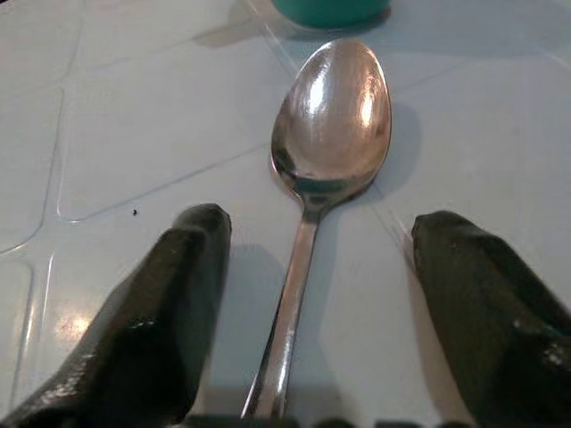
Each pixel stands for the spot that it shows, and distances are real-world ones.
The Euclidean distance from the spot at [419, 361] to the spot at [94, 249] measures 9.8 cm.
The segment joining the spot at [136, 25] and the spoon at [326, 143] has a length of 17.9 cm.
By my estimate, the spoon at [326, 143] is 11.7 cm from the camera.
